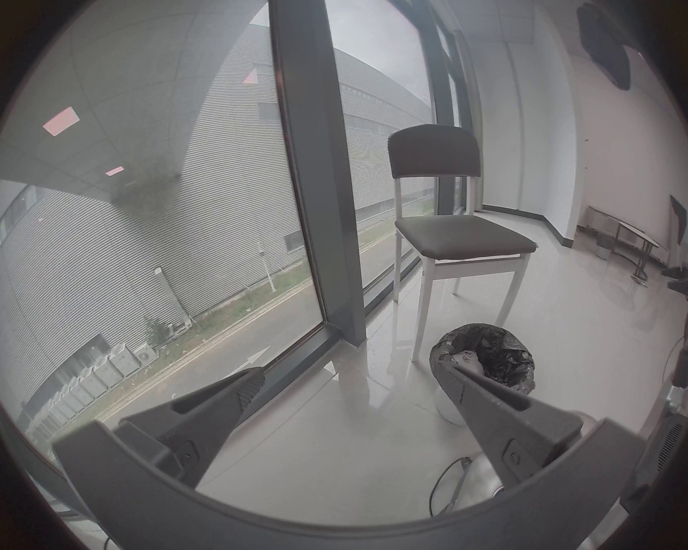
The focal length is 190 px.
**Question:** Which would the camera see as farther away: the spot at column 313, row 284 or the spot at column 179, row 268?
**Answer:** the spot at column 313, row 284

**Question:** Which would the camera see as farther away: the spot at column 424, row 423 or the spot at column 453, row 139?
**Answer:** the spot at column 453, row 139

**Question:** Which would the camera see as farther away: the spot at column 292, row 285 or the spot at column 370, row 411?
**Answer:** the spot at column 292, row 285

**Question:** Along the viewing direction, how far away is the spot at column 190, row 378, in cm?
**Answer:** 39.6 centimetres

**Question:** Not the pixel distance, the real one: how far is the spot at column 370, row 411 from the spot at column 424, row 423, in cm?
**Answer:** 16.9 centimetres

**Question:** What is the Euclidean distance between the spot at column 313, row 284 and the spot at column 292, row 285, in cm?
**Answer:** 9.3 centimetres

